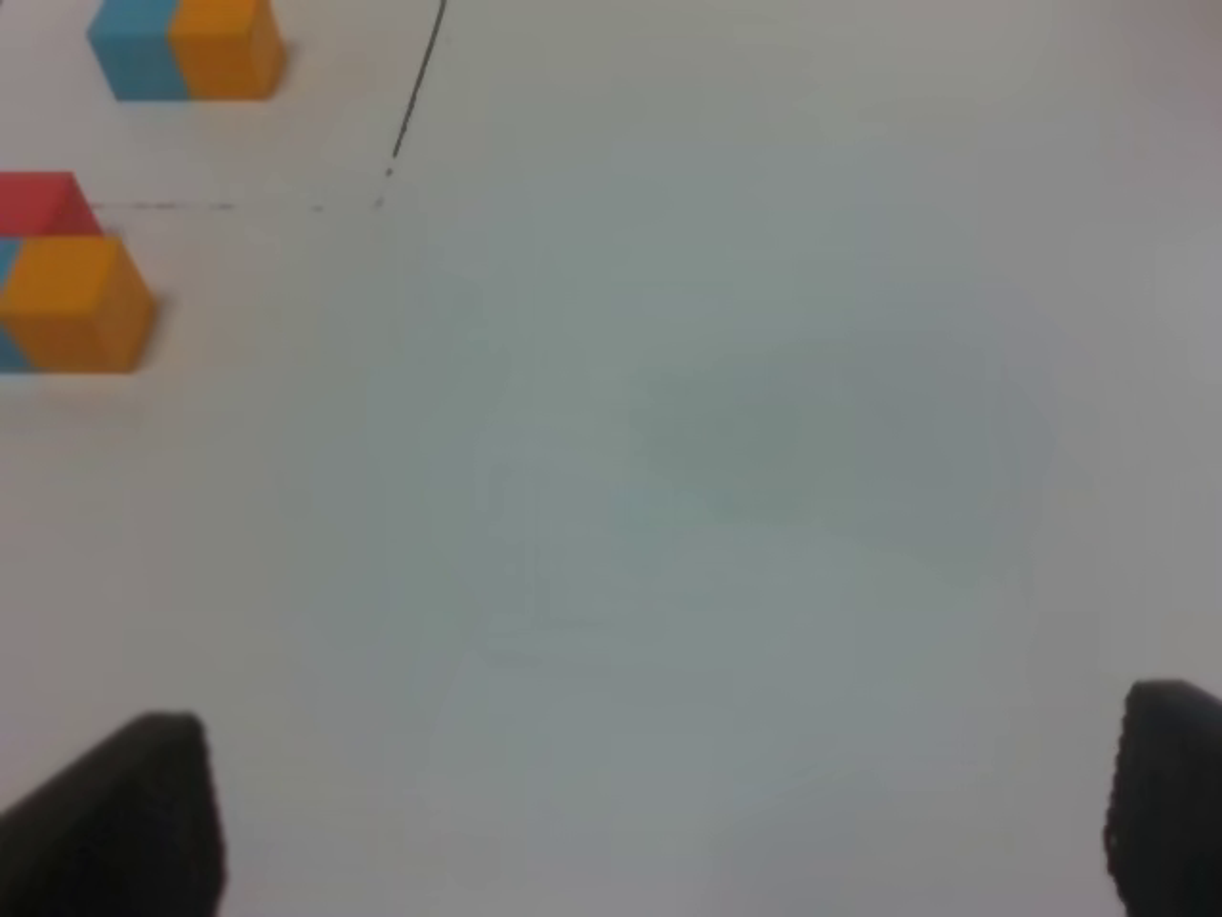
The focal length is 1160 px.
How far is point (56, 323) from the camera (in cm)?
44.7
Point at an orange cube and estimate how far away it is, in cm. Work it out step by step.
Location: (77, 298)
Edges: (78, 235), (78, 371)
Apparent size = 371 − 235 = 136 px
True size ≈ 5.4 cm
Distance from the camera = focal length × true size / apparent size = 1160 × 5.4 / 136 = 46.1 cm
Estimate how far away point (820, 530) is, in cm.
42.1
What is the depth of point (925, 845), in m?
0.351
